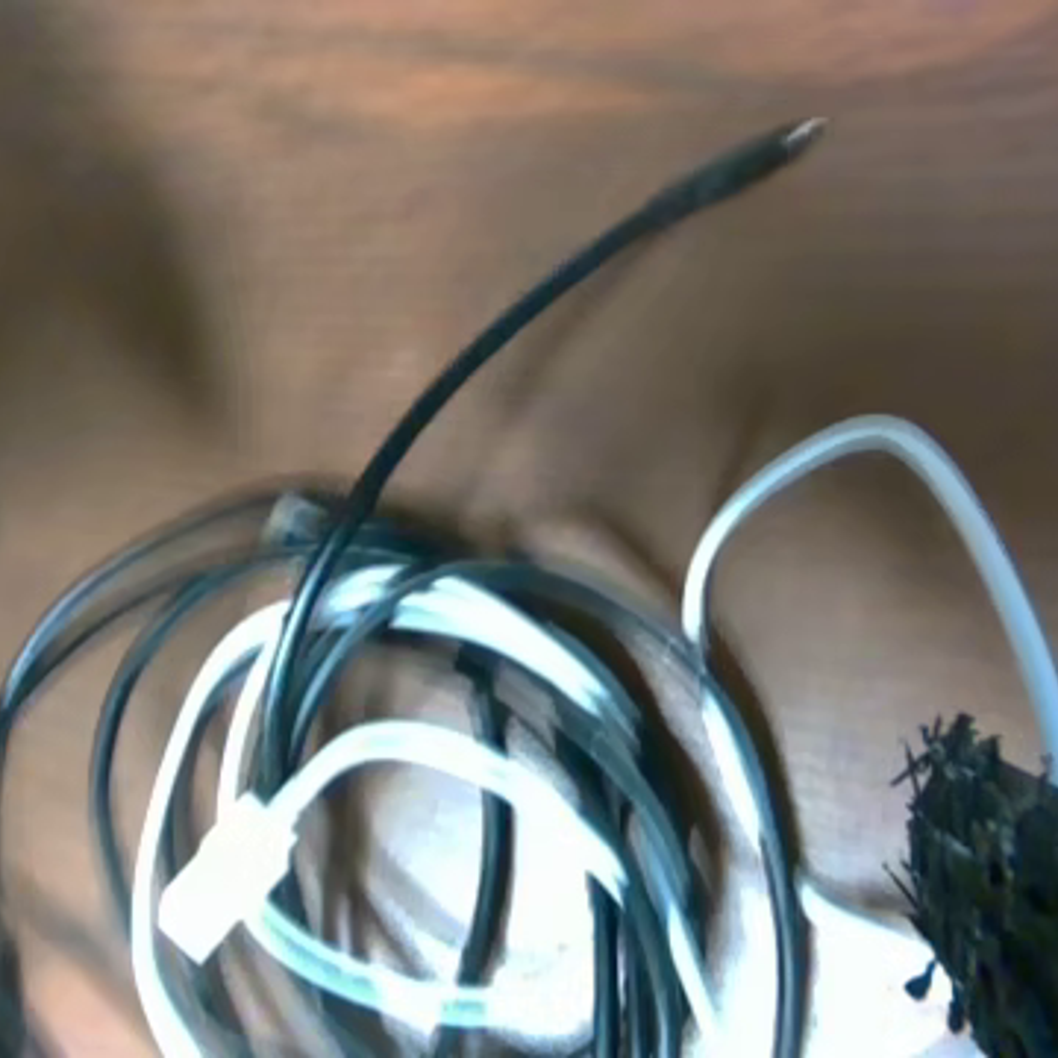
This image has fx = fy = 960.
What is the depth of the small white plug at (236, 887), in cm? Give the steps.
Real size ≈ 1.6 cm
Edges: (197, 856), (259, 905)
Size in pixels = √((259 - 197)² + (905 - 856)²) = 79 px
Depth = focal length × real size / size in pixels = 960 × 1.6 / 79 = 19.4 cm
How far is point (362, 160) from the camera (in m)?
0.214
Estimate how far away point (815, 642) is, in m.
0.167
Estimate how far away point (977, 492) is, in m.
0.157
